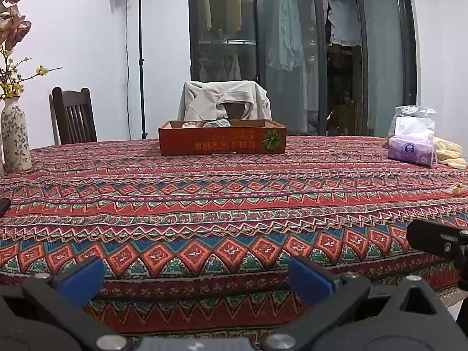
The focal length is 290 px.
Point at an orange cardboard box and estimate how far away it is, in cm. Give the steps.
Pixel: (248, 135)
Edges: (159, 138), (286, 136)
Apparent span = sqrt((286 - 159)^2 + (138 - 136)^2) = 127 px
Actual span: about 32.4 cm
Distance from the camera = focal length * actual span / apparent span = 290 * 32.4 / 127 = 74.0 cm
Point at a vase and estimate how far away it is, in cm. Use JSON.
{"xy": [17, 160], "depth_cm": 62.5}
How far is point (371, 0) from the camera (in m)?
2.038
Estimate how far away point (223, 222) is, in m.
0.352
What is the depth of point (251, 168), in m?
0.593
